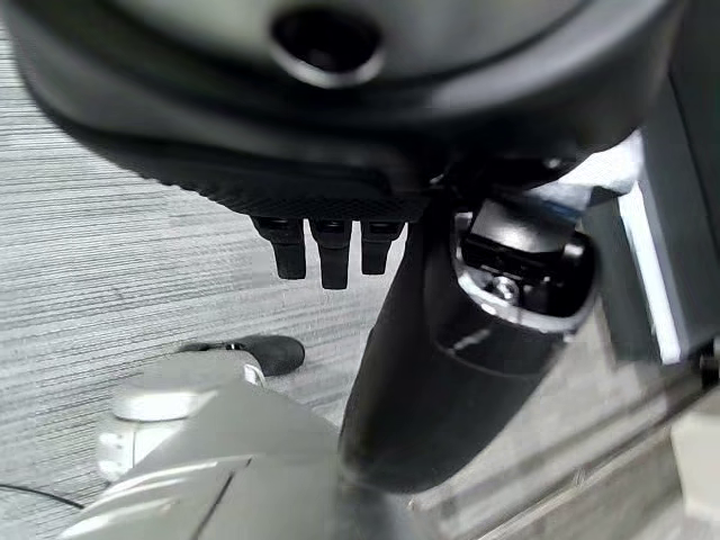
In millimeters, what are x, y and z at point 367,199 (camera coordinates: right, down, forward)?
(-2, -19, 77)

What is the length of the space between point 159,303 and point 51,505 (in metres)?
0.312

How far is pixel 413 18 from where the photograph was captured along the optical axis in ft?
0.142

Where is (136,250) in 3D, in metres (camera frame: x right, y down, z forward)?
(-0.374, -0.051, 0.533)

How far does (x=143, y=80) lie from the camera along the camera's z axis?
0.048 meters

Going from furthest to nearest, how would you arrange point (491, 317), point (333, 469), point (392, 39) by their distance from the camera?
point (333, 469)
point (491, 317)
point (392, 39)

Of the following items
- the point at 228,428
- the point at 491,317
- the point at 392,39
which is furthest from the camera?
the point at 228,428

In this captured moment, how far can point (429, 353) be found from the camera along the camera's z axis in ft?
0.262

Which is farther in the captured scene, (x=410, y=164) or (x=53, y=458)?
(x=53, y=458)

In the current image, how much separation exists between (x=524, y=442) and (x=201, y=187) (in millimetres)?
855

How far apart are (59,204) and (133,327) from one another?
212 millimetres

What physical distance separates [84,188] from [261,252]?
0.270 m

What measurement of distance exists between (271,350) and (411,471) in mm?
497

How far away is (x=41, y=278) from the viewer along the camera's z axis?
0.490 metres

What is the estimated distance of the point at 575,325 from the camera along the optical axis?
6.7cm

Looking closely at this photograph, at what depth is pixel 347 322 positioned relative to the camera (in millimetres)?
635

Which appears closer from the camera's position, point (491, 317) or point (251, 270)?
point (491, 317)

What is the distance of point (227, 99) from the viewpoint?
5.0cm

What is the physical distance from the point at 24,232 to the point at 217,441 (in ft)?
1.707

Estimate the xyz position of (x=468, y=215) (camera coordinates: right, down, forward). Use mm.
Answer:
(19, -14, 71)

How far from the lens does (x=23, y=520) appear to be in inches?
17.91

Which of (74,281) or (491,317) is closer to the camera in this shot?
(491,317)

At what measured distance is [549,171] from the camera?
0.208ft
